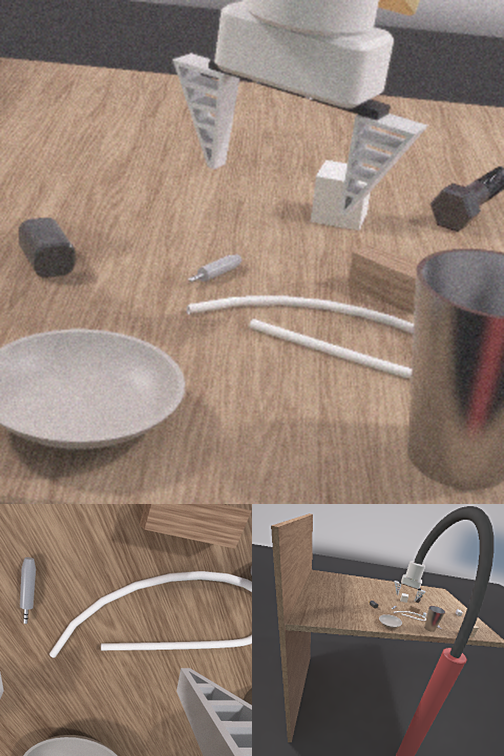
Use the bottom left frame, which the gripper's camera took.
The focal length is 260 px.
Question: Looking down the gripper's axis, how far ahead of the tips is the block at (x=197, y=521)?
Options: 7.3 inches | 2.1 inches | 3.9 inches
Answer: 2.1 inches

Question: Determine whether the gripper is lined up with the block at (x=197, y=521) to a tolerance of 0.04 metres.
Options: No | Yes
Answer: No

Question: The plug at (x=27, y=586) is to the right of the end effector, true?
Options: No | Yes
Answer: No

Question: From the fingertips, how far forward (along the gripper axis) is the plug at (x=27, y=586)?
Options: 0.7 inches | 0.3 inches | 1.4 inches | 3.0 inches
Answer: 3.0 inches

